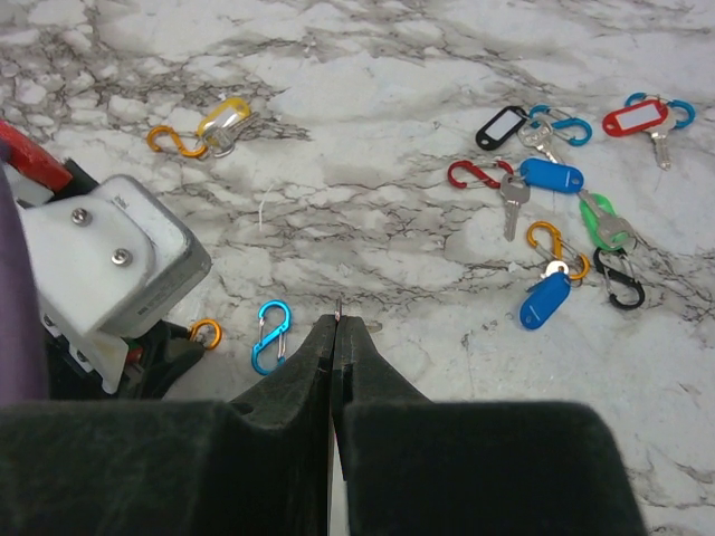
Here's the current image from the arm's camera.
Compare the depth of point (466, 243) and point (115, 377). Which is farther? point (466, 243)
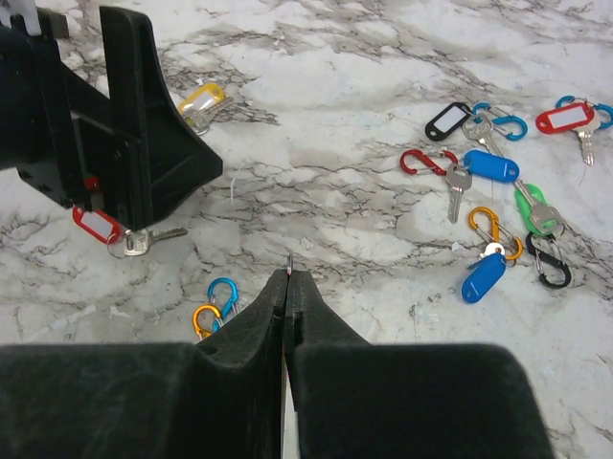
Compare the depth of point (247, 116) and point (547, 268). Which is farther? point (247, 116)
